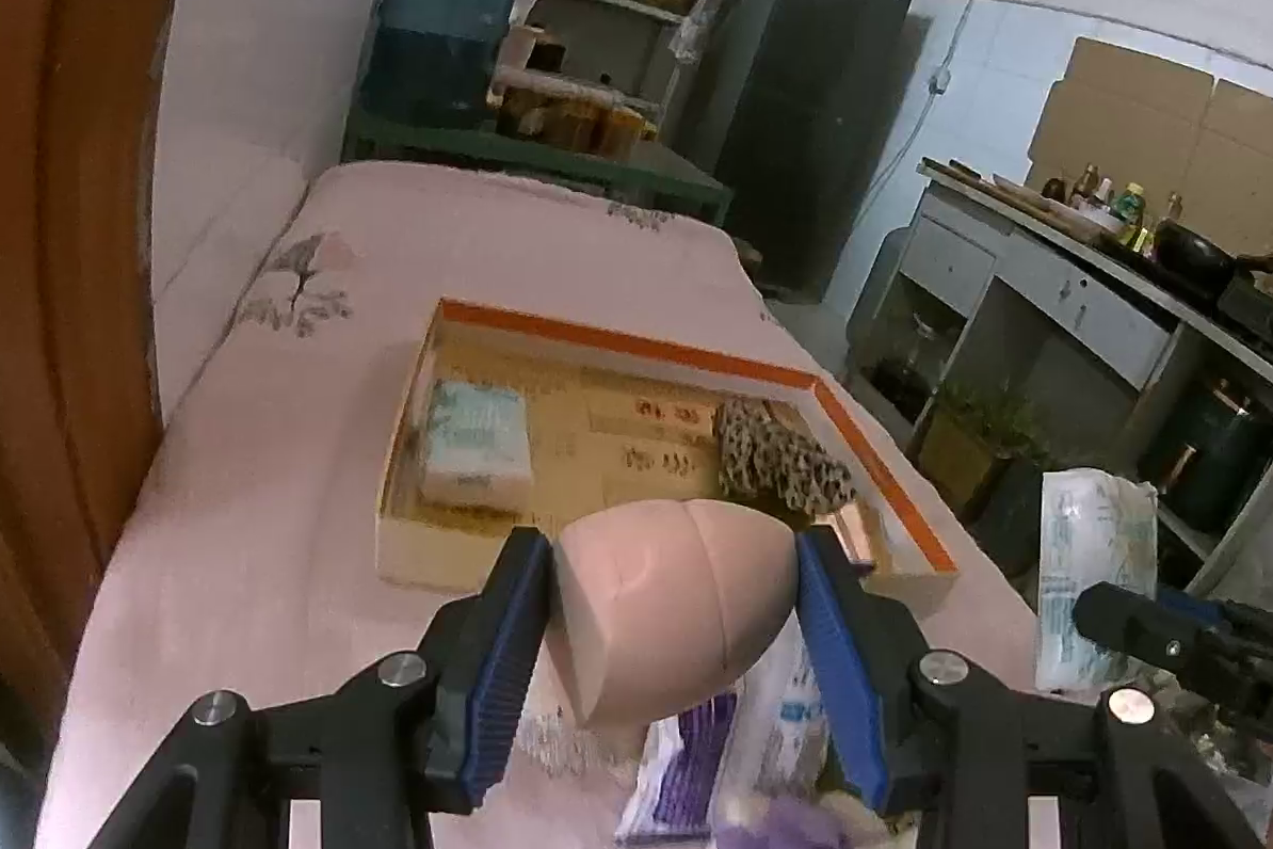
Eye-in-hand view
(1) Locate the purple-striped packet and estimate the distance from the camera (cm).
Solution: (676, 775), 18.1 cm
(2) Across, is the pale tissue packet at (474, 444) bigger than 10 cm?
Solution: nope
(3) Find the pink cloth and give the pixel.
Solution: (277, 556)
